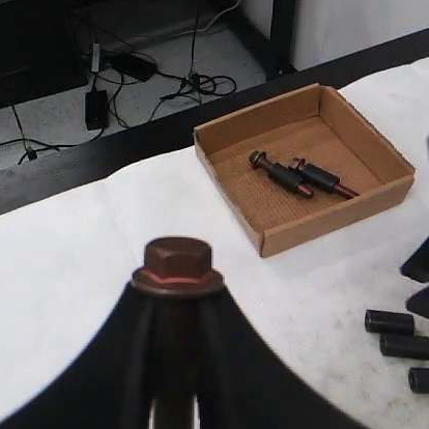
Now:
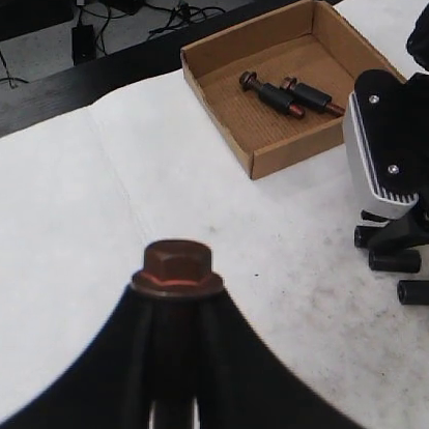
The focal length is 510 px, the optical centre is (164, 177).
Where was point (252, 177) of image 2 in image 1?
[262, 255]
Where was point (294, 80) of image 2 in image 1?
[303, 160]
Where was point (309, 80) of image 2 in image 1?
[317, 161]
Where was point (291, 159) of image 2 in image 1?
[301, 238]
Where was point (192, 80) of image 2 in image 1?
[203, 158]
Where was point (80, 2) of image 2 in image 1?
[95, 69]
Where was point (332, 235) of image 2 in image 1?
[342, 318]
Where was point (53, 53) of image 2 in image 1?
[67, 116]
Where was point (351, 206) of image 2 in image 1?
[361, 289]
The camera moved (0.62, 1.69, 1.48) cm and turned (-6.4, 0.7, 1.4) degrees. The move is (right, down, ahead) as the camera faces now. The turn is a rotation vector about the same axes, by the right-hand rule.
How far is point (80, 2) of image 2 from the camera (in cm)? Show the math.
Match in image 1: (95, 69)
Lens distortion: small
Corrected for the turn = (95, 69) rotated by (6.4, -0.7, -1.4) degrees = (83, 9)
Parallax in y = 9 - 2 = 7 px, too small to triangulate
Depth: about 177.6 cm
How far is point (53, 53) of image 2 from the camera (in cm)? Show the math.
Match in image 1: (67, 116)
Lens distortion: small
Corrected for the turn = (67, 116) rotated by (6.4, -0.7, -1.4) degrees = (56, 60)
Parallax in y = 60 - 53 = 7 px, too small to triangulate
Depth: about 165.3 cm
